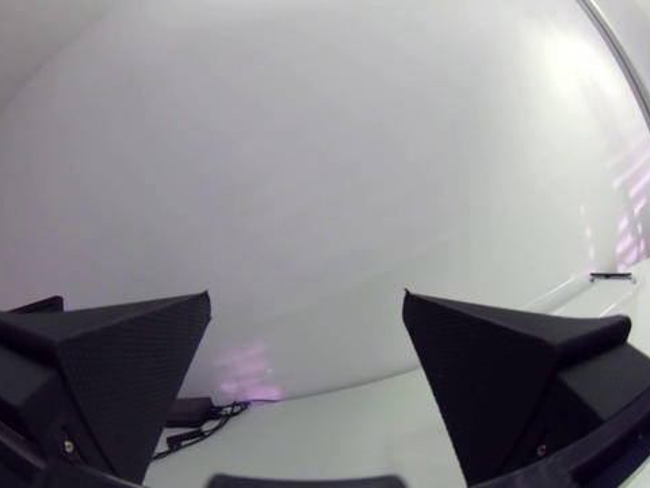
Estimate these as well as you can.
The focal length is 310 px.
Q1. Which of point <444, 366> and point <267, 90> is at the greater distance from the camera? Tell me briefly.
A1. Out of point <444, 366> and point <267, 90>, the one further from the camera is point <267, 90>.

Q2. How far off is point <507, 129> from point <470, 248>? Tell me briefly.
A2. Measured in 3D, the distance from point <470, 248> to point <507, 129> is 393 mm.

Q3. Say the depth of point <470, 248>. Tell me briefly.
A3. The distance from the camera to point <470, 248> is 789 mm.

